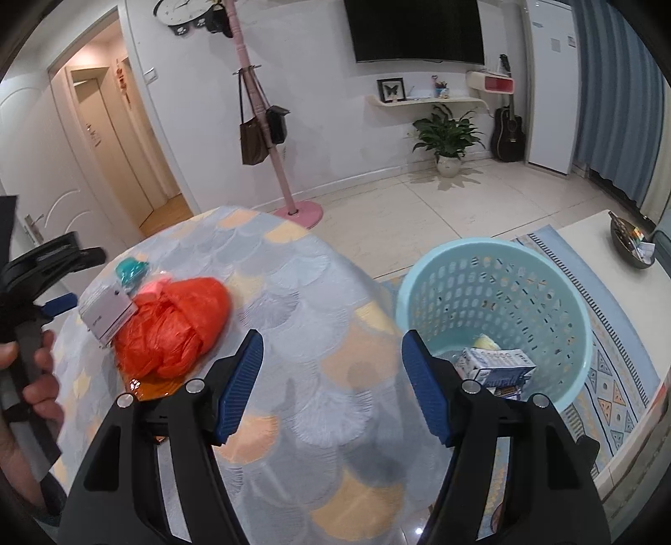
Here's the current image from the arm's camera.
- d(the light blue basket at (424, 285), the teal bag at (132, 271)): 403mm
- the guitar at (508, 130) distance to camera: 1654mm
- larger camera distance the orange bag at (176, 327) or the teal bag at (132, 271): the teal bag
- front-most of the pink coat stand at (269, 138), the potted plant at (447, 138): the pink coat stand
